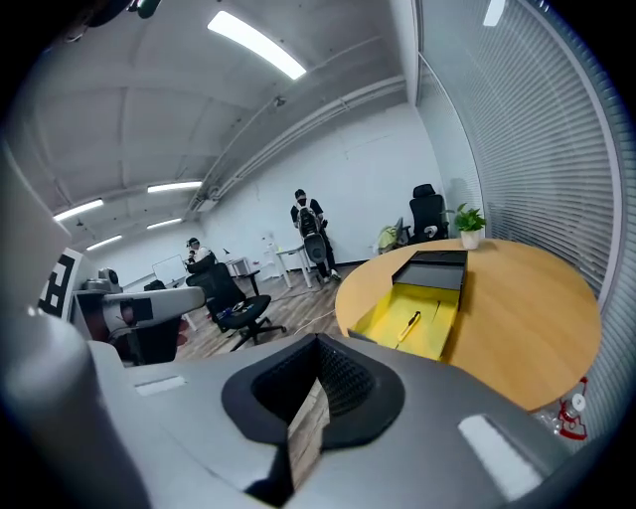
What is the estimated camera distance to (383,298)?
40.1cm

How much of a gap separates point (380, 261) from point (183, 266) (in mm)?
6683

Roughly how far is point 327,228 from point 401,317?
281.1cm

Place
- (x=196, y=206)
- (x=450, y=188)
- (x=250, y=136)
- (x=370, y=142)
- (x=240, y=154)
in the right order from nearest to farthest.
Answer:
(x=450, y=188) → (x=370, y=142) → (x=250, y=136) → (x=240, y=154) → (x=196, y=206)

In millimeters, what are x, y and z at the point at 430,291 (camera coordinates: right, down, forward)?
(317, 102, 358)

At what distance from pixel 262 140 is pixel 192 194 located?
3.190m

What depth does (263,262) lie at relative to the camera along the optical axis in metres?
4.402

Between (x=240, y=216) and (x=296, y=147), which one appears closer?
(x=296, y=147)

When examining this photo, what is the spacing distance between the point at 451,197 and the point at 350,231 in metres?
1.780

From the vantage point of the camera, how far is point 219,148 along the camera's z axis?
2.771 m

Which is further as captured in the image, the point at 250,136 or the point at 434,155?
the point at 250,136

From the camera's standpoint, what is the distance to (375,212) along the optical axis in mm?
2506

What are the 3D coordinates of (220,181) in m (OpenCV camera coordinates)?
(-2.988, -2.260, 3.826)

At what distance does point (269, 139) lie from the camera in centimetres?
279.9

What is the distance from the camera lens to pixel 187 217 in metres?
4.854

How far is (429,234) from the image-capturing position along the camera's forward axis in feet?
5.995

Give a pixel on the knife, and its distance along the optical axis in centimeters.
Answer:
[409, 326], 30.8 centimeters

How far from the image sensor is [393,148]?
1.979 m

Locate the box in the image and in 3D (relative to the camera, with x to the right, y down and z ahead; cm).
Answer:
(443, 334), at (27.3, 17.2, 24.7)
